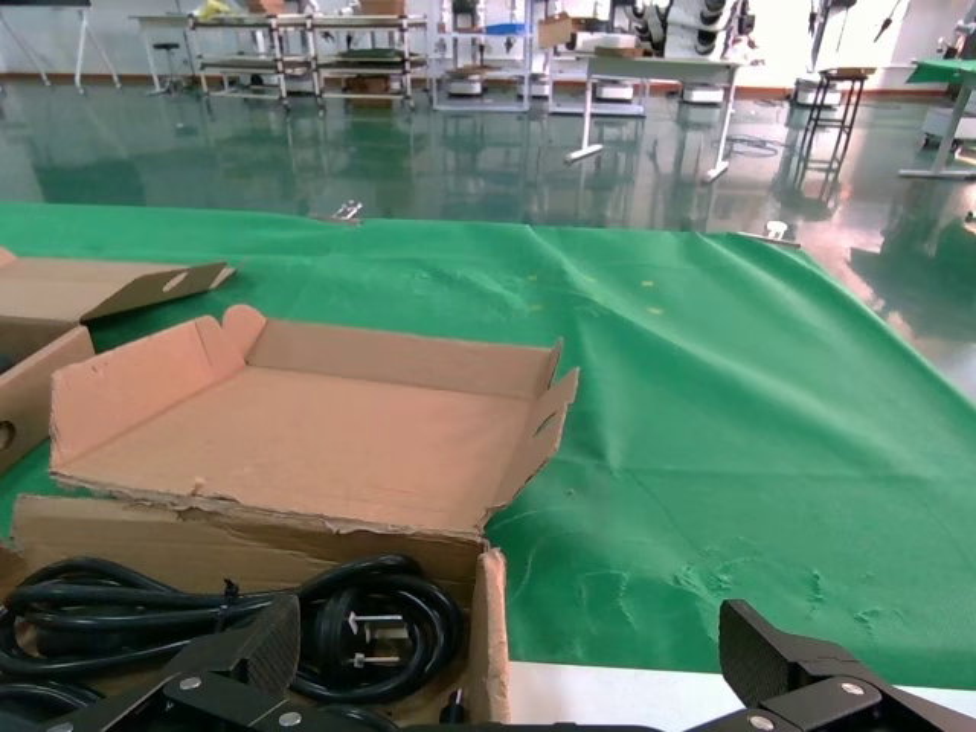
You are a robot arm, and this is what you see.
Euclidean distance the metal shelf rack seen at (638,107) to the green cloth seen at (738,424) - 4329 mm
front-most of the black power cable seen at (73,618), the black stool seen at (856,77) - The black power cable
